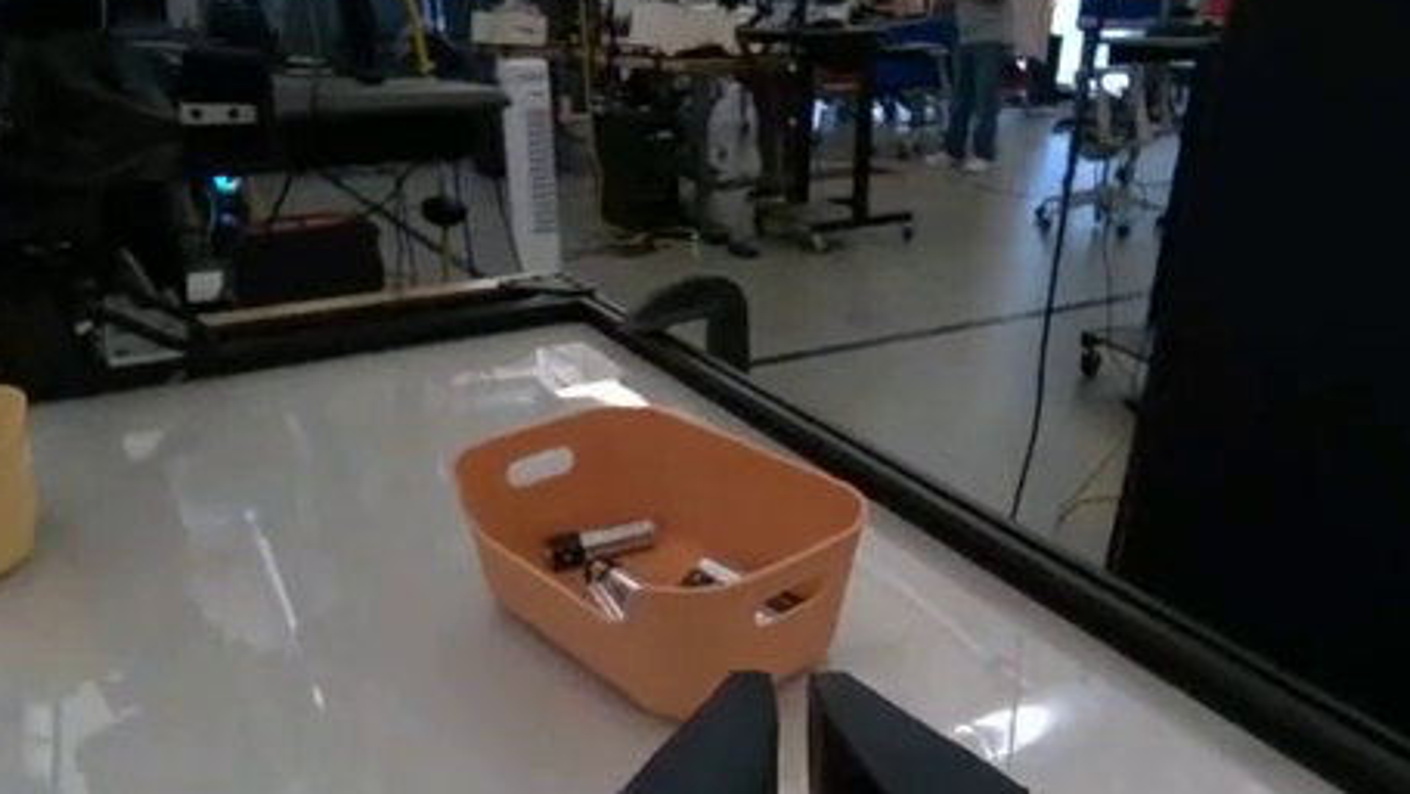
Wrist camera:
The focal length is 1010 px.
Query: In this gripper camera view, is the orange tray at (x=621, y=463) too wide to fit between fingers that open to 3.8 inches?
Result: Yes.
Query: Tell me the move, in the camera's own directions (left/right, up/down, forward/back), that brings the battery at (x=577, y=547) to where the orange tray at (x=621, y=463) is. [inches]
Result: Right by 0.7 inches, up by 1.4 inches and forward by 0.7 inches.
